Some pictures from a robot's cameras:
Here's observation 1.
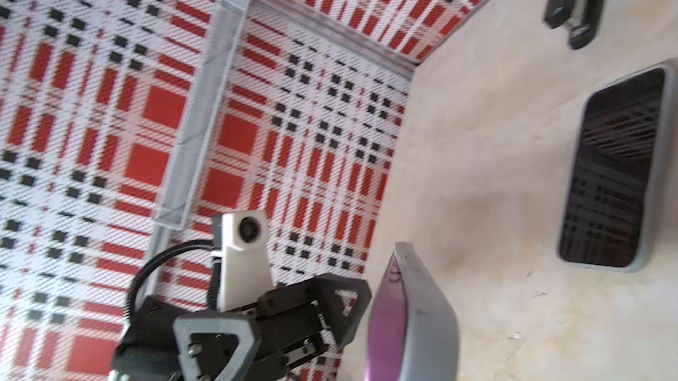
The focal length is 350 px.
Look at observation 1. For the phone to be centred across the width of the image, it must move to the left.
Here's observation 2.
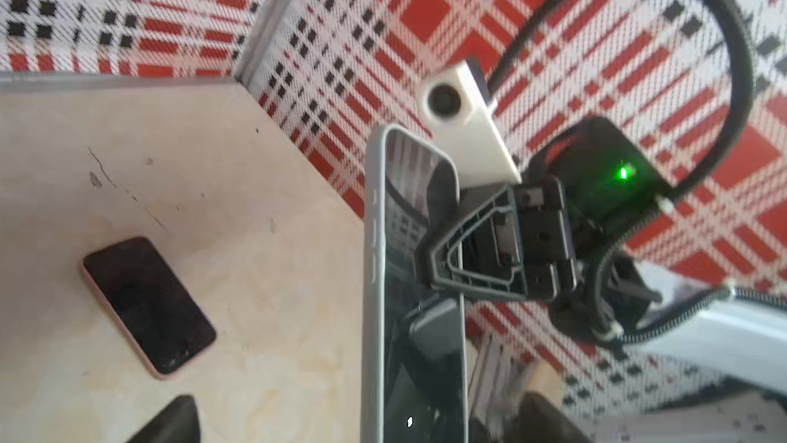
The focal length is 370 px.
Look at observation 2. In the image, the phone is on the left.
